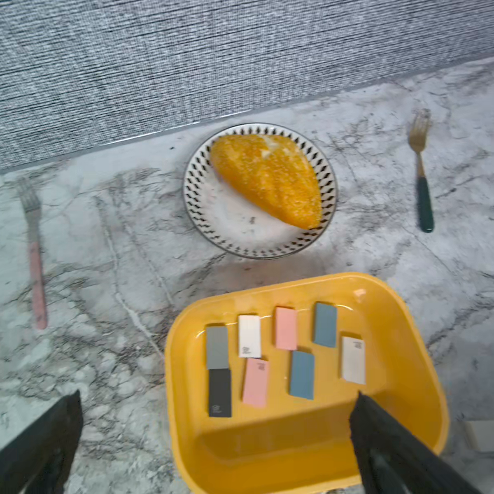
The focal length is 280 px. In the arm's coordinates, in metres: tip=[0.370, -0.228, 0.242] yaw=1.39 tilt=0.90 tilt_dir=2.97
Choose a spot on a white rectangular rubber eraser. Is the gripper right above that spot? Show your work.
White rectangular rubber eraser: at (249, 323)
Going straight down, the gripper lands at: (212, 394)
Gap right in the picture ≈ 0.042 m
Gap up in the picture ≈ 0.070 m
Picture right, in the arm's axes = (cos(yaw), sin(yaw)) = (cos(1.39), sin(1.39)) = (0.180, 0.984)
Picture up, in the arm's axes = (-sin(yaw), cos(yaw)) = (-0.984, 0.180)
Move = gap right · picture right + gap up · picture up = 0.042 · (0.180, 0.984) + 0.070 · (-0.984, 0.180) = (-0.061, 0.054) m
Target = tip + move = (0.370, -0.228) + (-0.061, 0.054) = (0.309, -0.174) m
Distance to move = √((-0.061)² + 0.054²) = 0.081 m
Lined up (within 0.02 m)? 0.081 ≥ 0.02, so no
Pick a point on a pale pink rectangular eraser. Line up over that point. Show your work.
Pale pink rectangular eraser: at (255, 390)
Going straight down, the gripper lands at: (212, 394)
Gap right in the picture ≈ 0.044 m
Gap up in the picture ≈ 0.004 m
Picture right, in the arm's axes = (cos(yaw), sin(yaw)) = (cos(1.39), sin(1.39)) = (0.180, 0.984)
Picture up, in the arm's axes = (-sin(yaw), cos(yaw)) = (-0.984, 0.180)
Move = gap right · picture right + gap up · picture up = 0.044 · (0.180, 0.984) + 0.004 · (-0.984, 0.180) = (0.004, 0.044) m
Target = tip + move = (0.370, -0.228) + (0.004, 0.044) = (0.374, -0.184) m
Distance to move = √(0.004² + 0.044²) = 0.044 m
Lined up to begin with (within 0.02 m)? 0.044 ≥ 0.02, so no
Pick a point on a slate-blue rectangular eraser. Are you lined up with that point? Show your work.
Slate-blue rectangular eraser: at (326, 313)
Going straight down, the gripper lands at: (212, 394)
Gap right in the picture ≈ 0.131 m
Gap up in the picture ≈ 0.079 m
Picture right, in the arm's axes = (cos(yaw), sin(yaw)) = (cos(1.39), sin(1.39)) = (0.180, 0.984)
Picture up, in the arm's axes = (-sin(yaw), cos(yaw)) = (-0.984, 0.180)
Move = gap right · picture right + gap up · picture up = 0.131 · (0.180, 0.984) + 0.079 · (-0.984, 0.180) = (-0.054, 0.143) m
Target = tip + move = (0.370, -0.228) + (-0.054, 0.143) = (0.316, -0.085) m
Distance to move = √((-0.054)² + 0.143²) = 0.153 m
Lined up (within 0.02 m)? 0.153 ≥ 0.02, so no
